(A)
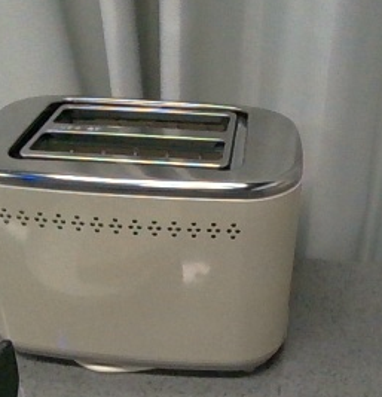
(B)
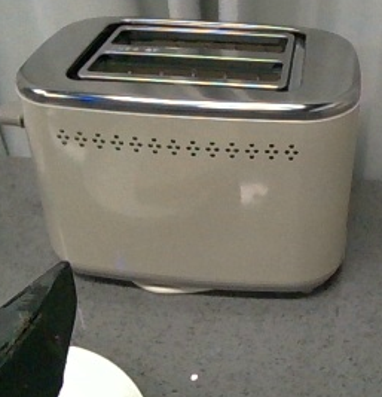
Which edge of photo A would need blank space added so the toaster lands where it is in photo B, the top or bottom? bottom
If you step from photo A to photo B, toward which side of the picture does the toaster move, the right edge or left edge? right edge
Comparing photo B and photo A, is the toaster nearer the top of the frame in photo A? no
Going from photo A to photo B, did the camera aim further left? yes
